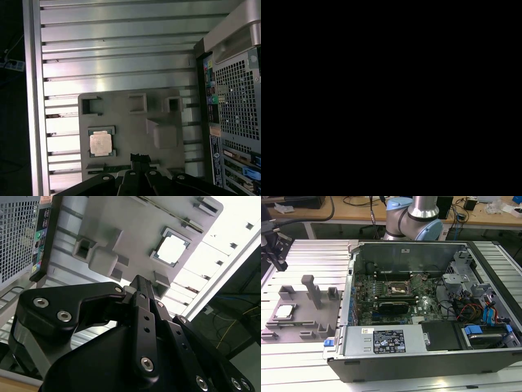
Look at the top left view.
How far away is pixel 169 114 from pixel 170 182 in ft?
0.823

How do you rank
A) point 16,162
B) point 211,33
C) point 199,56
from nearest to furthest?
point 211,33 < point 199,56 < point 16,162

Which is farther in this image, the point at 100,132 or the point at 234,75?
the point at 100,132

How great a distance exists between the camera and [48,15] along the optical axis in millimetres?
351

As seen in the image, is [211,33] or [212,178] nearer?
[211,33]

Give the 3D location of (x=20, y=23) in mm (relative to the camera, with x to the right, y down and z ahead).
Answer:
(-805, -557, 1168)

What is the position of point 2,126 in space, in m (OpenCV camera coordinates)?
(-0.902, 0.185, 1.121)

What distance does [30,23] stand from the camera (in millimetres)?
351

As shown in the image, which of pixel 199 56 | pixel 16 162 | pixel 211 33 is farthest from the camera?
pixel 16 162

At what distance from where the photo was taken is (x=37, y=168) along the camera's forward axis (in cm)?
33.8

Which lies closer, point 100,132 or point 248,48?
point 248,48

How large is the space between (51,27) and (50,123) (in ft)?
0.690

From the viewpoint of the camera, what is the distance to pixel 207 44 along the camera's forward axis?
28.8 cm

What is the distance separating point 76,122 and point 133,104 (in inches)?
5.01

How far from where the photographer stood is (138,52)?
1.160 ft

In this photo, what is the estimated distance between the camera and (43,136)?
1.118 ft

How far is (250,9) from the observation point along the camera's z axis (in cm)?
19.3

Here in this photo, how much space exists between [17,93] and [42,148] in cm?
101.0

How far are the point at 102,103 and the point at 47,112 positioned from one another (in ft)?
0.395

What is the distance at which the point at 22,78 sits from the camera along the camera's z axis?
44.68 inches

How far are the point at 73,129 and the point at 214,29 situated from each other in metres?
0.326

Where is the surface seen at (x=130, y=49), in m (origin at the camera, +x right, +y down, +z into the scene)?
(-0.001, -0.109, 0.353)

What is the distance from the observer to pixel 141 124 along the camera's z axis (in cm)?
34.1
